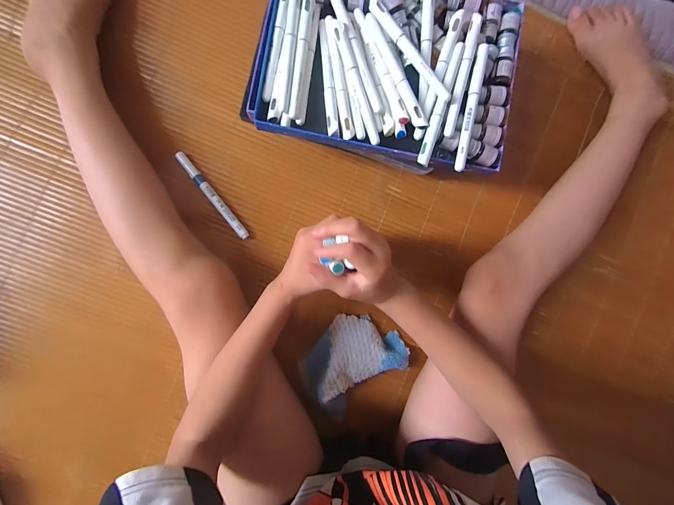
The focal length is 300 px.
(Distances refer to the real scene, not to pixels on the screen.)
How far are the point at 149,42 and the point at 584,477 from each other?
0.643m

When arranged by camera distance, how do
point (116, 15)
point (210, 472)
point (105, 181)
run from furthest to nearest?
point (116, 15) > point (105, 181) > point (210, 472)

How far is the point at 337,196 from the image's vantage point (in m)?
0.426

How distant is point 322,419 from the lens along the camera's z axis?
1.388 ft

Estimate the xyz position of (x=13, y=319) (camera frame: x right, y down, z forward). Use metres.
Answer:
(-0.431, 0.090, 0.405)

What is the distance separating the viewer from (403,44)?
12.42 inches

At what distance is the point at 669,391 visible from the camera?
0.449 metres

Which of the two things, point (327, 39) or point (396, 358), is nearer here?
point (327, 39)

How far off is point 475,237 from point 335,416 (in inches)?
12.77

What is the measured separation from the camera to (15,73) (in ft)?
1.292

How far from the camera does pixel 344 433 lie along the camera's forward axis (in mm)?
422

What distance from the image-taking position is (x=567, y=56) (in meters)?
0.442

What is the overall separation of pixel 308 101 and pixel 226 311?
0.250 meters

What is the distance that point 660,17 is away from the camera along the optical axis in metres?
0.441

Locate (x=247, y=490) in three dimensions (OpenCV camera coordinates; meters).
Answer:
(-0.099, 0.264, 0.337)

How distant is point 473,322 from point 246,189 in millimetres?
333

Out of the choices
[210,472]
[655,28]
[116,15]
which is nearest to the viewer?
[210,472]

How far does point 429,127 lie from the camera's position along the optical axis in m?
0.320

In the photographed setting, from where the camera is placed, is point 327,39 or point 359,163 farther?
point 359,163

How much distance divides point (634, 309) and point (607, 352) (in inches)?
2.86

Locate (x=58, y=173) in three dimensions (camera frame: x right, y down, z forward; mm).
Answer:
(-360, -102, 392)

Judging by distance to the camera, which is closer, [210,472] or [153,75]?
[210,472]

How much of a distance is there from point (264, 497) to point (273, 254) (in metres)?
0.282
